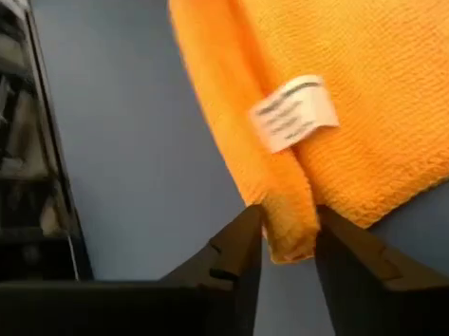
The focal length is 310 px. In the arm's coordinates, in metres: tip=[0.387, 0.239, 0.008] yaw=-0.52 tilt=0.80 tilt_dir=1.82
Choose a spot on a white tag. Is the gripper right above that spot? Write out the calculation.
White tag: pixel (294, 114)
Spot straight below the gripper: (285, 218)
Error right in the picture ~ 0.008 m
Error up in the picture ~ 0.036 m
Picture right, in the arm's axes = (cos(yaw), sin(yaw)) = (cos(-0.52), sin(-0.52)) = (0.868, -0.497)
Picture up, in the arm's axes = (-sin(yaw), cos(yaw)) = (0.497, 0.868)
Move = error right * picture right + error up * picture up = 0.008 * (0.868, -0.497) + 0.036 * (0.497, 0.868) = (0.025, 0.027) m
Target = tip + move = (0.387, 0.239) + (0.025, 0.027) = (0.412, 0.266) m
Distance to move = sqrt(0.025**2 + 0.027**2) = 0.037 m
Lined up (within 0.02 m)? 0.037 >= 0.02, so no
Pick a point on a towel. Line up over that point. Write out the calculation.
Towel: pixel (407, 99)
Spot straight below the gripper: (285, 218)
Error right in the picture ~ 0.042 m
Error up in the picture ~ 0.037 m
Picture right, in the arm's axes = (cos(yaw), sin(yaw)) = (cos(-0.52), sin(-0.52)) = (0.868, -0.497)
Picture up, in the arm's axes = (-sin(yaw), cos(yaw)) = (0.497, 0.868)
Move = error right * picture right + error up * picture up = 0.042 * (0.868, -0.497) + 0.037 * (0.497, 0.868) = (0.055, 0.011) m
Target = tip + move = (0.387, 0.239) + (0.055, 0.011) = (0.442, 0.250) m
Distance to move = sqrt(0.055**2 + 0.011**2) = 0.056 m
Already lined up (within 0.02 m)? 0.056 >= 0.02, so no
